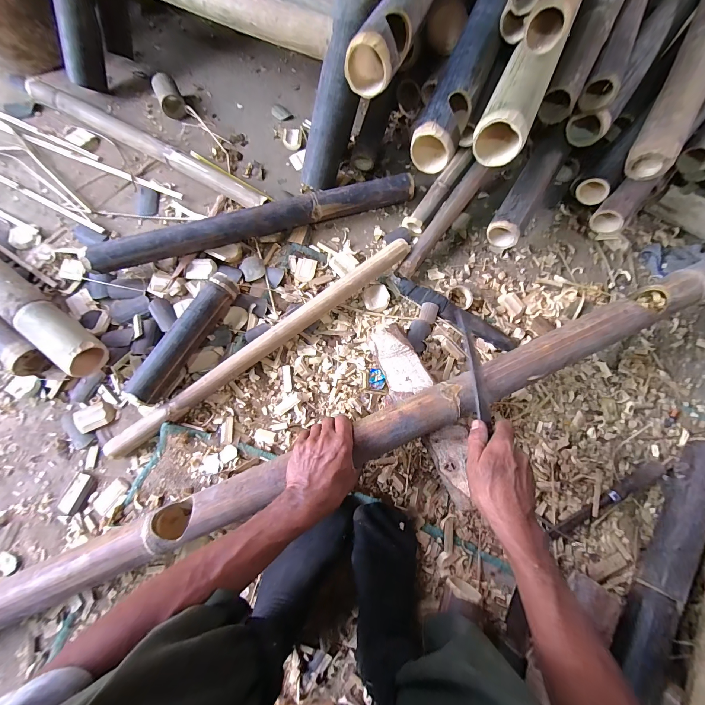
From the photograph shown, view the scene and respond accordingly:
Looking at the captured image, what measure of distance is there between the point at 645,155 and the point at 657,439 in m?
0.493

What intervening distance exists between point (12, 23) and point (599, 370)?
1440 millimetres

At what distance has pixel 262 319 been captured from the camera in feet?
1.918

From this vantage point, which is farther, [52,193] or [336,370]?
[52,193]

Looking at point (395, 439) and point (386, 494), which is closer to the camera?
point (395, 439)

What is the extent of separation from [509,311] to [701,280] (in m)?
0.276

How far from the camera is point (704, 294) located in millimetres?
485

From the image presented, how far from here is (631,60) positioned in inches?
20.66

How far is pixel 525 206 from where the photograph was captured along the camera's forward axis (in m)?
0.538

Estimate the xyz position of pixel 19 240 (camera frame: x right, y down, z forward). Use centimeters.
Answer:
(-68.8, -23.1, 61.6)

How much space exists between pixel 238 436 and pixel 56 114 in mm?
884

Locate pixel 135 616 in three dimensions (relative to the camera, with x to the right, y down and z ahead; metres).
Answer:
(-0.194, 0.237, 0.267)

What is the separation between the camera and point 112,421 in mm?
535

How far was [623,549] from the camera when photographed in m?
0.505

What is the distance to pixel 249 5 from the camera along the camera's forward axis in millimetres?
515

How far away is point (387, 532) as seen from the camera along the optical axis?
19.02 inches

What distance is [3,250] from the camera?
1.954 ft

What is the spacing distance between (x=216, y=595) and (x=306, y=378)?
1.111ft

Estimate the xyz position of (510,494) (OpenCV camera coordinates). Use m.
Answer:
(0.188, 0.169, 0.354)

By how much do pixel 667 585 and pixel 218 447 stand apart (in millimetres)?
735

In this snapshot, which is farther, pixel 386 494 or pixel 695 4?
pixel 695 4
